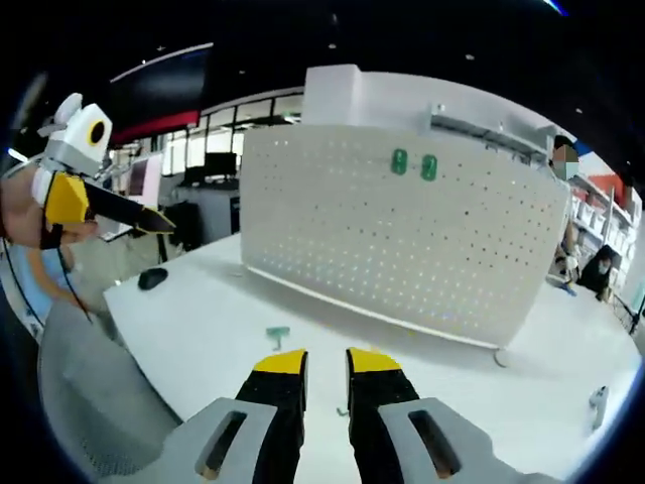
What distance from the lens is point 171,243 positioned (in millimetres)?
2306

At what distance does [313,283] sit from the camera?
1.581 ft

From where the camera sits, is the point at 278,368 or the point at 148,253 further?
the point at 148,253

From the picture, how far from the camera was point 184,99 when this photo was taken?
0.46 m

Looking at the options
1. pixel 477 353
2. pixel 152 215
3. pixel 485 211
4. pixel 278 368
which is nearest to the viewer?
pixel 278 368

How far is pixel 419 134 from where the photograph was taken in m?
0.29

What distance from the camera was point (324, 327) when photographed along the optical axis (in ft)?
1.30

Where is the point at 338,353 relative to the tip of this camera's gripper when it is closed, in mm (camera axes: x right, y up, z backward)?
(9, -123, -210)

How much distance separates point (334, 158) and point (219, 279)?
40.2 cm

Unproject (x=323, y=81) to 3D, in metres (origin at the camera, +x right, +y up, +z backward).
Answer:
(-0.048, 2.303, -2.246)

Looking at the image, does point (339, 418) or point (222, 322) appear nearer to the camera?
point (339, 418)

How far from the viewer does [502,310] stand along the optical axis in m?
0.31

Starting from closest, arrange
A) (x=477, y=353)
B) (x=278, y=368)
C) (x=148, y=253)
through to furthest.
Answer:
(x=278, y=368), (x=477, y=353), (x=148, y=253)

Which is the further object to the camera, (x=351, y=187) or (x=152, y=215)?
(x=351, y=187)

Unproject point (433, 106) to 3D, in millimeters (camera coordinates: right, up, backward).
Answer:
(1108, 1483, -1631)

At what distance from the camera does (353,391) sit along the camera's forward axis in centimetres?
7.0

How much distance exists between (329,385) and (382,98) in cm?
309.1

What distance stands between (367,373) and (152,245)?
321.4 centimetres

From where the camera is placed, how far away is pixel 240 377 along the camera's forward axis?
26.2cm

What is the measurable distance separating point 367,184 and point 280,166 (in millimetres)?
191

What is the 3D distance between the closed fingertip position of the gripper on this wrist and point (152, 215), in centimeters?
21.9

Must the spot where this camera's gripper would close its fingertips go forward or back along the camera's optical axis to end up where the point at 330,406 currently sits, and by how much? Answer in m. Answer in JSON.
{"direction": "forward", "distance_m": 0.110}

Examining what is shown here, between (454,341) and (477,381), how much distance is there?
0.380 ft

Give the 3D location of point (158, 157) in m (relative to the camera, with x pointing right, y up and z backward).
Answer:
(-0.643, 0.354, -0.573)

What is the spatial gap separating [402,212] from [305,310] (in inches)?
10.84

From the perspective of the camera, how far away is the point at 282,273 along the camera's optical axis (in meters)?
0.52

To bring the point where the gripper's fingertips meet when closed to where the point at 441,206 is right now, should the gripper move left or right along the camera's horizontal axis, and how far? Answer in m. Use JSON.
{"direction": "right", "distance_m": 0.182}
